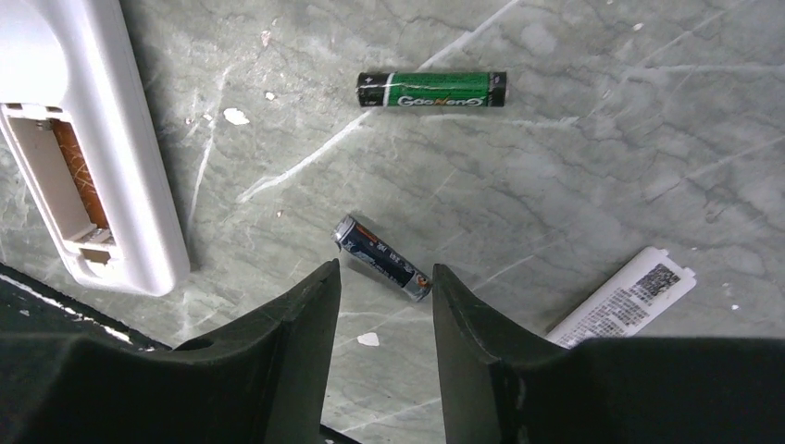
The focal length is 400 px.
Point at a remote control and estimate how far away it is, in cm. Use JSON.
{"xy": [139, 139], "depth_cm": 13.1}
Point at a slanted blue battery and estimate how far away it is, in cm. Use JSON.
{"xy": [384, 256], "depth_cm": 14.9}
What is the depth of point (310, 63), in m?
0.12
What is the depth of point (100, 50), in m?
0.12
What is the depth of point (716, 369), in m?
0.03
